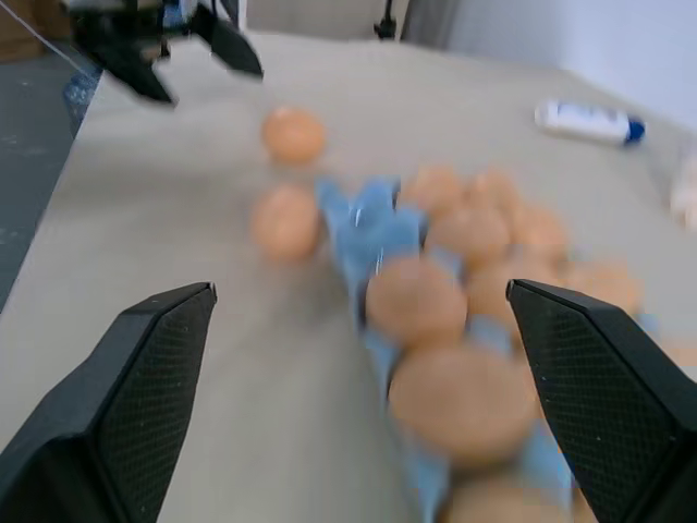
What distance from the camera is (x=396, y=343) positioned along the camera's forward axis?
0.169m

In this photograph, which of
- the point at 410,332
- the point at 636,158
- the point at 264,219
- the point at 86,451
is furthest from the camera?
the point at 636,158

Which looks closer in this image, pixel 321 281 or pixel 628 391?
pixel 628 391

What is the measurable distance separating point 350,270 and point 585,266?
0.394 feet

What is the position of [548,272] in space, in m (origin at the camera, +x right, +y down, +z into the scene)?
(0.093, 0.007, 0.195)

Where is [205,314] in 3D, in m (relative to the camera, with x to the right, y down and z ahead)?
(-0.030, 0.012, 0.095)

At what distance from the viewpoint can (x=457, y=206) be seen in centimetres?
25.1

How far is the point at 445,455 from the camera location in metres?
0.138

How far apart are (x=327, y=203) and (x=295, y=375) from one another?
0.102 meters

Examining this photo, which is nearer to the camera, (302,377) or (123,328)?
(123,328)

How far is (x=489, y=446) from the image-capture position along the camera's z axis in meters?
0.137

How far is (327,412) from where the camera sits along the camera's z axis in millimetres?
178

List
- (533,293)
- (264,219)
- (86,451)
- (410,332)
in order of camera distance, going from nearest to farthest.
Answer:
(86,451) → (533,293) → (410,332) → (264,219)

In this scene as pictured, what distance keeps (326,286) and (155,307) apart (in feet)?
0.540

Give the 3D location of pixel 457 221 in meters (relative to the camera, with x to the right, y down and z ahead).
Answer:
(0.060, -0.019, 0.227)

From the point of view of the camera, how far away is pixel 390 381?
0.158 meters

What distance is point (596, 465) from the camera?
0.070m

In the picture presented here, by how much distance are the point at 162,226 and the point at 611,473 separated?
0.252m

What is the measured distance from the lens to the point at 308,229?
0.235 meters

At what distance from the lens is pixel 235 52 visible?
0.322 metres

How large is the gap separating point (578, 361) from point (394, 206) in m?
0.204

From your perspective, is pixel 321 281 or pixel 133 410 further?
pixel 321 281

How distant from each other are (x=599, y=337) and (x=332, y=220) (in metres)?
0.171
